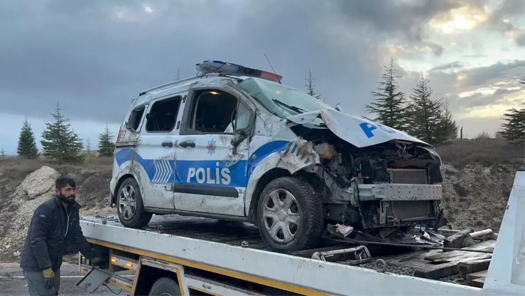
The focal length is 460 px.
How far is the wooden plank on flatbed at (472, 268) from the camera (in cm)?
302.1
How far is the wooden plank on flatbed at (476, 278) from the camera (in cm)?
272.9
